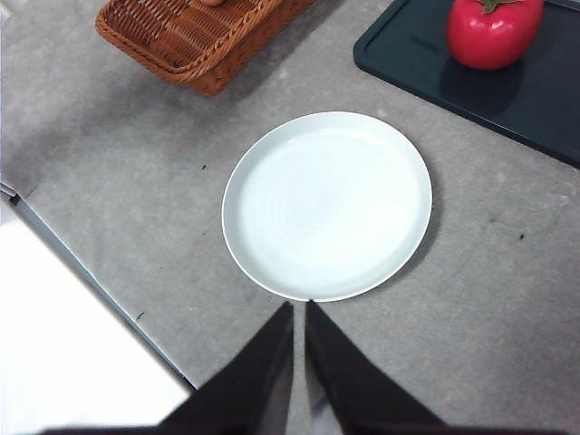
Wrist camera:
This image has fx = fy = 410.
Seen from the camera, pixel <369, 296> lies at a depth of 33.1 cm.
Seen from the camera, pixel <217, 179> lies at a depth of 41.8 cm.
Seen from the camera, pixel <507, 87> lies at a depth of 37.7 cm.
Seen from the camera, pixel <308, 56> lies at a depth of 45.9 cm.
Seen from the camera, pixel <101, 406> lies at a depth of 34.7 cm.
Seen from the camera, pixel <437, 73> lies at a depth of 40.2 cm.
